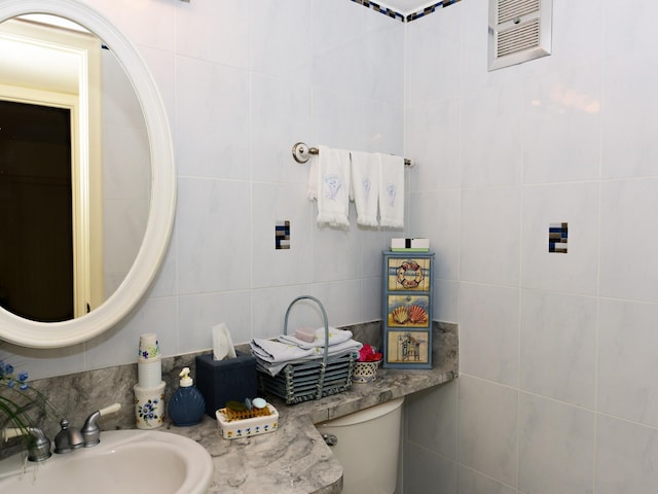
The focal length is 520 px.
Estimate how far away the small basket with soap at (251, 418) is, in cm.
133.1
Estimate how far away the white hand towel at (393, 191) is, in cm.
198.1
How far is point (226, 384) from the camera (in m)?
1.437
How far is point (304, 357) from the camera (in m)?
1.543
